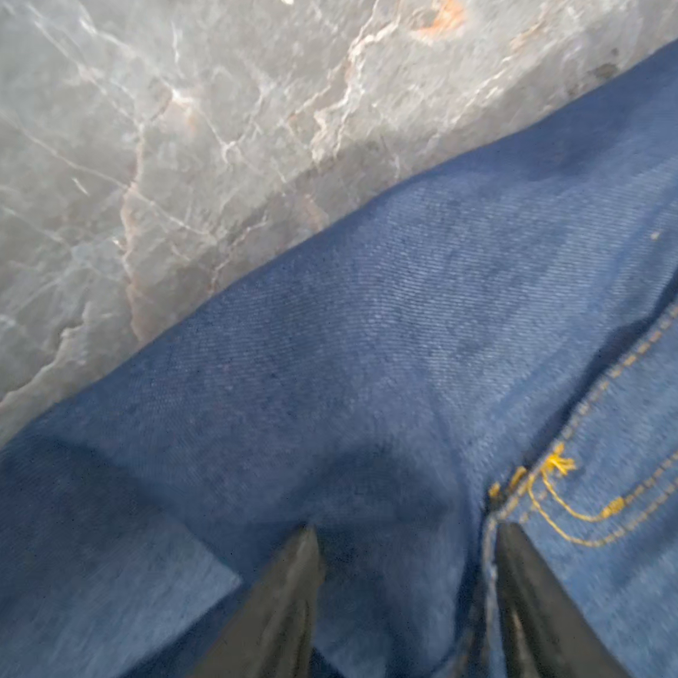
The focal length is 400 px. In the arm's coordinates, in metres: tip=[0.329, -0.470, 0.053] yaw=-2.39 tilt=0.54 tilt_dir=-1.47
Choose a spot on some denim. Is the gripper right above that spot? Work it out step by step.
Denim: pixel (621, 307)
Where the gripper would land: (383, 539)
Gap right in the image: about 0.080 m
Gap up in the image: about 0.054 m
Image right, in the arm's axes = (cos(yaw), sin(yaw)) = (cos(-2.39), sin(-2.39)) = (-0.731, -0.683)
Image up, in the arm's axes = (-sin(yaw), cos(yaw)) = (0.683, -0.731)
Move = gap right * image right + gap up * image up = 0.080 * (-0.731, -0.683) + 0.054 * (0.683, -0.731) = (-0.022, -0.094) m
Target = tip + move = (0.329, -0.470) + (-0.022, -0.094) = (0.307, -0.564) m
Length of the move = sqrt((-0.022)^2 + (-0.094)^2) = 0.097 m
Lined up (within 0.02 m)? 0.097 >= 0.02, so no
